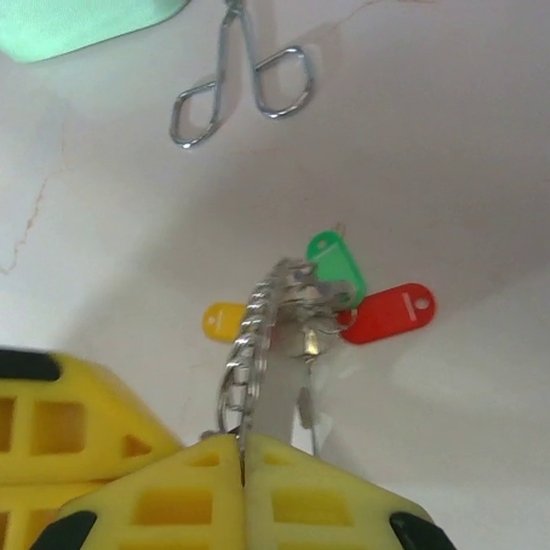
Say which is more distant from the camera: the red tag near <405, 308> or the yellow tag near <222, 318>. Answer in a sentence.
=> Comparing how far the red tag near <405, 308> and the yellow tag near <222, 318> are from the camera, the farther is the yellow tag.
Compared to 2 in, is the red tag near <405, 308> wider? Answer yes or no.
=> No.
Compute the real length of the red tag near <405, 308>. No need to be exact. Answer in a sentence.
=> The longest side of the red tag near <405, 308> is approximately 4 cm.
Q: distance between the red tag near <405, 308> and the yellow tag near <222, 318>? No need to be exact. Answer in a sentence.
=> The distance separating the red tag near <405, 308> and the yellow tag near <222, 318> is roughly 10 cm.
